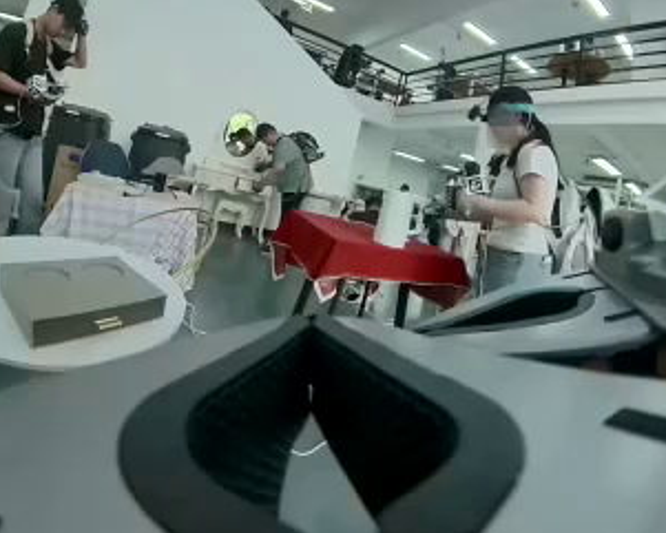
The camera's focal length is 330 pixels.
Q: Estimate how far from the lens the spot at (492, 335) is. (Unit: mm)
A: 135 millimeters.
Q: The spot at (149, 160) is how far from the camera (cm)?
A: 275.3 centimeters.
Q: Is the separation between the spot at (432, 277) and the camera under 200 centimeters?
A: Yes.
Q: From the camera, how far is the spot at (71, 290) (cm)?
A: 47.1 centimeters.
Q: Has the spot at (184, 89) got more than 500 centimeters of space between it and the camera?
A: No.
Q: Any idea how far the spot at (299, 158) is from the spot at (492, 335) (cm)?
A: 375.5 centimeters.
